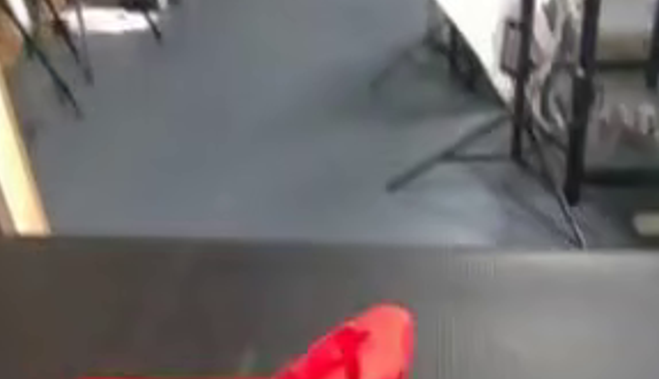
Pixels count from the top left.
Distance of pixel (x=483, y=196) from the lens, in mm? 2218 mm
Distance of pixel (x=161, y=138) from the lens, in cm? 284.9 cm
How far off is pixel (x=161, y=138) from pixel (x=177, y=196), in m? 0.511 m
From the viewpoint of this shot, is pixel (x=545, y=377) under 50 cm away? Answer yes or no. yes
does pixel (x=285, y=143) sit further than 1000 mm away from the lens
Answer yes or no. yes
